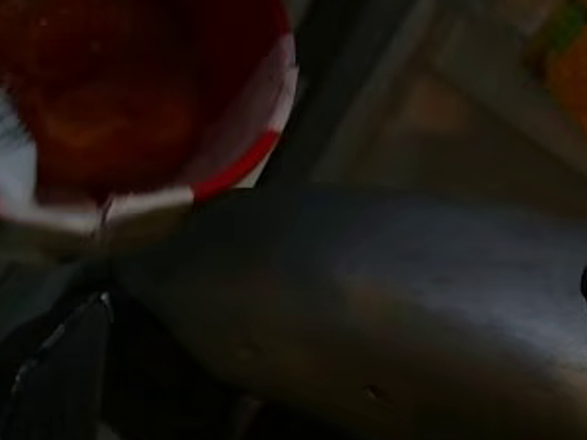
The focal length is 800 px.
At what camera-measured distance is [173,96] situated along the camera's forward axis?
28.6cm

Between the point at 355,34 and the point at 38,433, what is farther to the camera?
the point at 355,34

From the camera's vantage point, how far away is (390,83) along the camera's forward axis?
0.498 m

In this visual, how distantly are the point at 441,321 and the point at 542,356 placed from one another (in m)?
0.033

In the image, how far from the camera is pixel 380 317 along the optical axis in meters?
0.232

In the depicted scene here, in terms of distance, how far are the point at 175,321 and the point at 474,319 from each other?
0.365 ft

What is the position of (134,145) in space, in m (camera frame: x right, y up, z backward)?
(-0.052, 0.025, -0.276)

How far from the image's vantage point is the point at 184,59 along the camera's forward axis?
0.291 m

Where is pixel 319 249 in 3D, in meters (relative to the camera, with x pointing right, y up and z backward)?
(0.009, -0.009, -0.249)

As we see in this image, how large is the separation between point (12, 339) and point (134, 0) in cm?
21.2

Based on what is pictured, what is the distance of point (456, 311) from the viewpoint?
0.221 metres

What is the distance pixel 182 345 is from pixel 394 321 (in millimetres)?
90

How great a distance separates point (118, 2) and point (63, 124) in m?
0.047

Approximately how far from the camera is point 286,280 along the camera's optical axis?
0.249 metres

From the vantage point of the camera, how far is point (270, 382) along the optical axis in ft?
0.895

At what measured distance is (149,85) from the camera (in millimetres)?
285

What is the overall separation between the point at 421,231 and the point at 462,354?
0.142 feet

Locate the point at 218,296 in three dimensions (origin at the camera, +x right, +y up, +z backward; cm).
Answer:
(-2.4, -2.5, -26.4)

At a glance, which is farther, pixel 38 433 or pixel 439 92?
pixel 439 92

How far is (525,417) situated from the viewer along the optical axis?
0.685 ft
